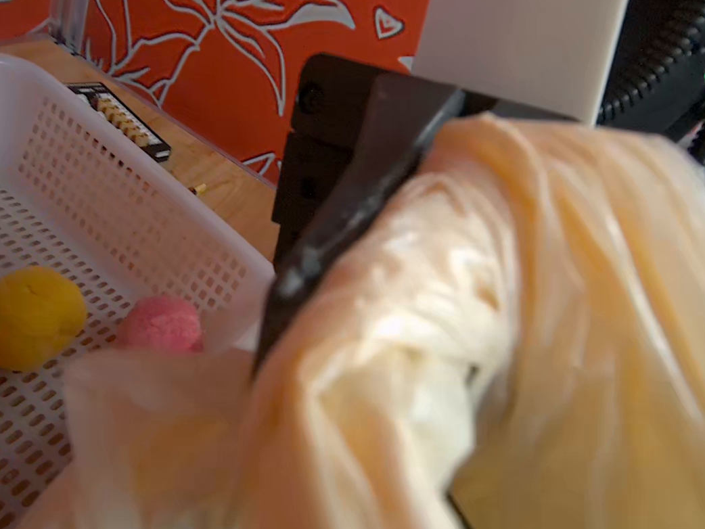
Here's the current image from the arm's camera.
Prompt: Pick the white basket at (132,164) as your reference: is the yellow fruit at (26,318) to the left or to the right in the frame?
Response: Left.

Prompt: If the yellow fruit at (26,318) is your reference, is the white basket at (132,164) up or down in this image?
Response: Up.

